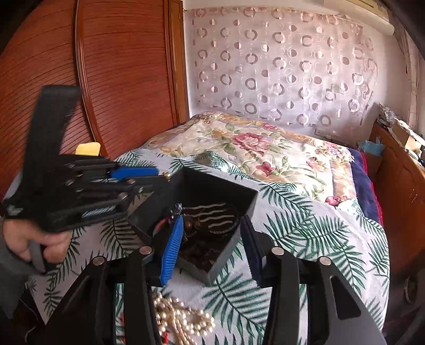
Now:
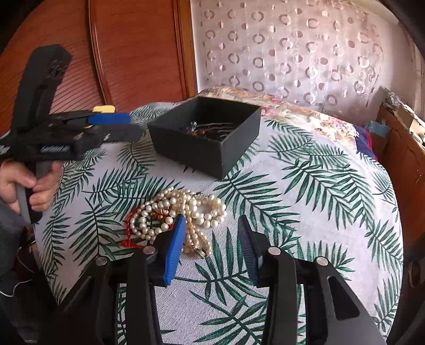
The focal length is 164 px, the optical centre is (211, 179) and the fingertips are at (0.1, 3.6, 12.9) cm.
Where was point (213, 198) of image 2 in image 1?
[202, 313]
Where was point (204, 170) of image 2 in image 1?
[192, 274]
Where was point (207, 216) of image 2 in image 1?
[196, 327]
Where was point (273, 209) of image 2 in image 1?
[260, 316]
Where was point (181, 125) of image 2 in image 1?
[165, 204]
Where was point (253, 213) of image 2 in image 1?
[240, 322]
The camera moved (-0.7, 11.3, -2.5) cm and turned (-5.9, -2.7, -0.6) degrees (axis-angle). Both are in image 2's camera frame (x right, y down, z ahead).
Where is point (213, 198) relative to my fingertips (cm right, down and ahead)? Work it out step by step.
In image 1: (202, 313)
Lens distortion: too large to triangulate
Estimated depth ≈ 17.5 cm
Right of the camera = (x - centre x) · depth / focal length = (213 - 211) · 17.5 / 164 = 0.2 cm
Down from the camera = (y - centre y) · depth / focal length = (198 - 179) · 17.5 / 164 = 2.0 cm
From the fingertips = (right, down, depth) - fingertips = (0.2, 2.0, 17.5) - (0.1, 3.6, 12.9) = (0.1, -1.6, 4.6) cm
Between the fingers? no
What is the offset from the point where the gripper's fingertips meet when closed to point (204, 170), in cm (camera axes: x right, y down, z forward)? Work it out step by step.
In image 1: (192, 274)
Lens distortion: too large to triangulate
Estimated depth ≈ 21.5 cm
Right of the camera = (x - centre x) · depth / focal length = (204 - 211) · 21.5 / 164 = -0.9 cm
Down from the camera = (y - centre y) · depth / focal length = (170 - 179) · 21.5 / 164 = -1.2 cm
From the fingertips = (right, down, depth) - fingertips = (-0.9, -1.2, 21.5) - (0.1, 3.6, 12.9) = (-1.0, -4.8, 8.6) cm
Between the fingers? no
